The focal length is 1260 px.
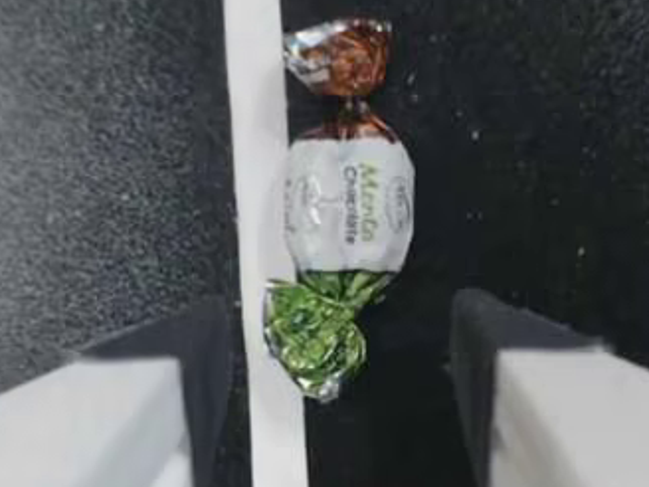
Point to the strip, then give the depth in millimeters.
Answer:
(254, 143), 208 millimeters

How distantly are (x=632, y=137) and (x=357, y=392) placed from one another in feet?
0.200

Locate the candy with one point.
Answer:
[351,202]

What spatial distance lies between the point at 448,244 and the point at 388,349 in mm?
20

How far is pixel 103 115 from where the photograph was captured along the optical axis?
0.213 m

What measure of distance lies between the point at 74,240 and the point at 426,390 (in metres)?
0.063

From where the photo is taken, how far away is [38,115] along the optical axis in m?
0.213

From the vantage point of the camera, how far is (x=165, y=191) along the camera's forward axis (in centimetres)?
21.1

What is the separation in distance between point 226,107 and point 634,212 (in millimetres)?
69

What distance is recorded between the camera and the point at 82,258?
210mm

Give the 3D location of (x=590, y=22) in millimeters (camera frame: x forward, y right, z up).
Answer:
(209, 43, 36)

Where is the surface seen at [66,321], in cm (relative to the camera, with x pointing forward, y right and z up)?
(20.7, -4.3, -1.3)

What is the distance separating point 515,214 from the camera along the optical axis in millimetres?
207

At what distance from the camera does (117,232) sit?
8.28 inches

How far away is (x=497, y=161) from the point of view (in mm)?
207

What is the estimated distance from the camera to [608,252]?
8.11 inches
